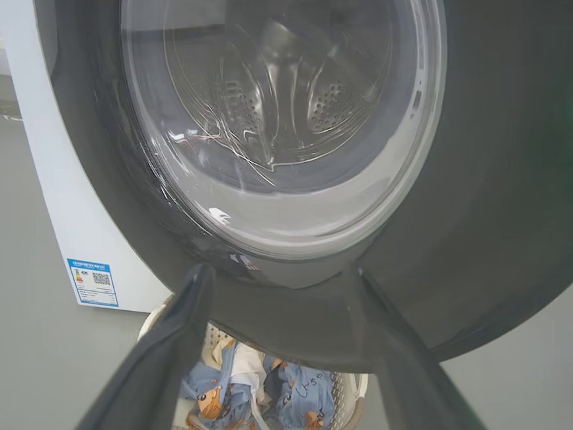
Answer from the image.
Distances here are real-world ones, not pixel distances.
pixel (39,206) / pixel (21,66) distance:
21.7 in
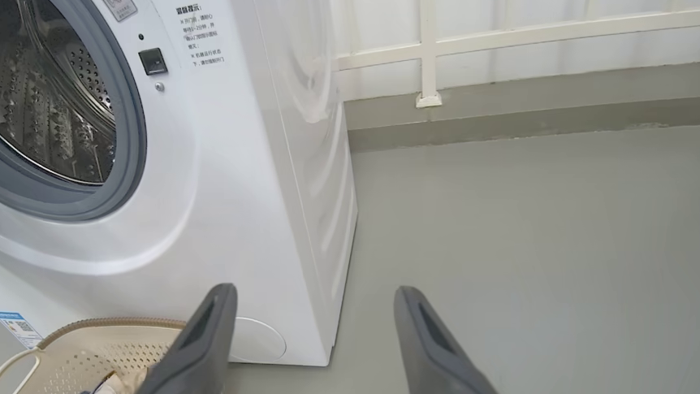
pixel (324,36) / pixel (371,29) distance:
23.9 in
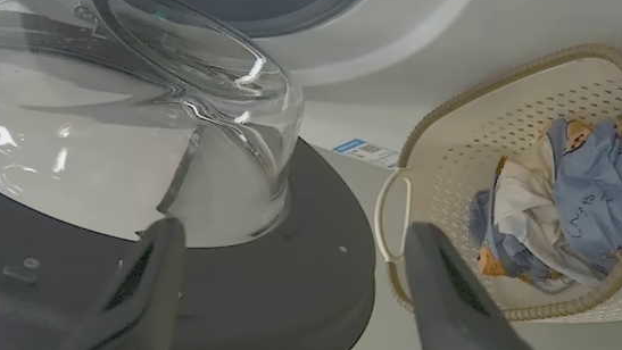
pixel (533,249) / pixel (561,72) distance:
6.3 in
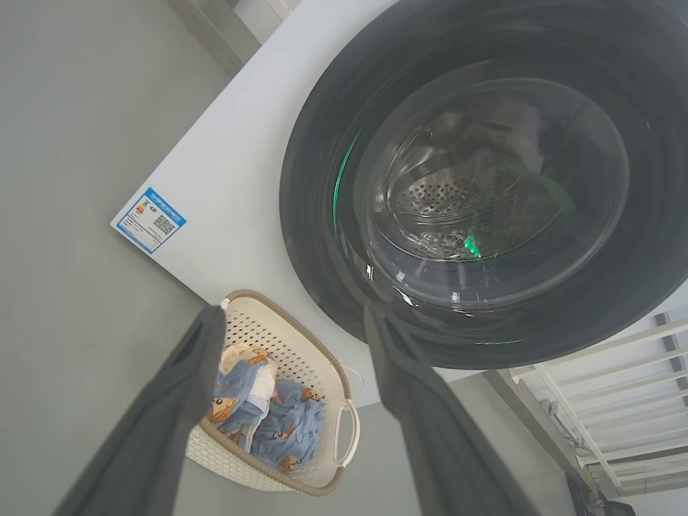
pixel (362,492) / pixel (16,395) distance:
24.9 in
